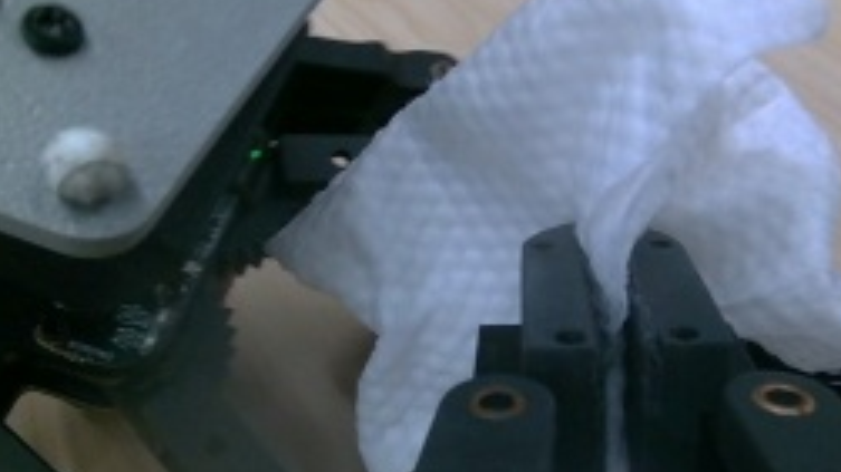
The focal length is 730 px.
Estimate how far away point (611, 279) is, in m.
0.092
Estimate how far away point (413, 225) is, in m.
0.103
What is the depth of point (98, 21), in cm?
6.4
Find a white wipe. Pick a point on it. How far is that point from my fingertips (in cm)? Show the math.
Where the fingertips would meet: at (589, 285), depth ≈ 11.2 cm
White wipe: at (614, 122), depth ≈ 9.6 cm
Ahead = object depth - fingertip depth = 9.6 - 11.2 = -1.6 cm
Right of the fingertips ≈ 0.2 cm
Down from the fingertips ≈ -2.2 cm
Total distance = sqrt(ahead^2 + right^2 + down^2) = sqrt((-1.6)^2 + 0.2^2 + (-2.2)^2) = 2.7 cm
